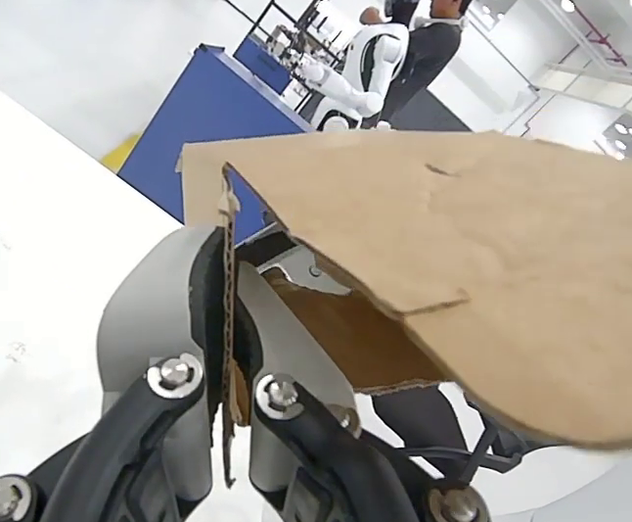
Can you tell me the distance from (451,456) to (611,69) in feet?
23.348

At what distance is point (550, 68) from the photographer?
23.585 feet

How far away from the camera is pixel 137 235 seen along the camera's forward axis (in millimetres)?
643

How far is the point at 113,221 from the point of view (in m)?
0.625

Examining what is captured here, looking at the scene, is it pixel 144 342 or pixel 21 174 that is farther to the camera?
pixel 21 174

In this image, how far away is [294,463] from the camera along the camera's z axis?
79mm

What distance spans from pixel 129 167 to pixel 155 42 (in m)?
3.724

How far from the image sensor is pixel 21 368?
0.365 metres

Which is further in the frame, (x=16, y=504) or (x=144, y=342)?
(x=144, y=342)

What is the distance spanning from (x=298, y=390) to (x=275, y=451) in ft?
0.041

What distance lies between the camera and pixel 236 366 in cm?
11.5

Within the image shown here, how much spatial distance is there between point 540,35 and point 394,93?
5.612 m

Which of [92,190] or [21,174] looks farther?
[92,190]

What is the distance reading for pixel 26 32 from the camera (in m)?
2.640

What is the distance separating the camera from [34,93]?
7.158 feet

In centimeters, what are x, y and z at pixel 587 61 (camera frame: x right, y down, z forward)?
(367.7, -272.3, 701.9)

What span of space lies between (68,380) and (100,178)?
15.12 inches

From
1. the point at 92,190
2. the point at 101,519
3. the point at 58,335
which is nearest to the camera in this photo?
the point at 101,519

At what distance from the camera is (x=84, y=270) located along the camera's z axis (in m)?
0.509

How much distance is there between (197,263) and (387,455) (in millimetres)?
60

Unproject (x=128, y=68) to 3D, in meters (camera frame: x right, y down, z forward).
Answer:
(-1.459, -1.530, 3.514)

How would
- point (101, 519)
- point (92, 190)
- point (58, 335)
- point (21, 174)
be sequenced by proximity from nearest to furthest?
point (101, 519), point (58, 335), point (21, 174), point (92, 190)

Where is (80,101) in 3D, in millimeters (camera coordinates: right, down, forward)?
(-1336, -924, 2506)
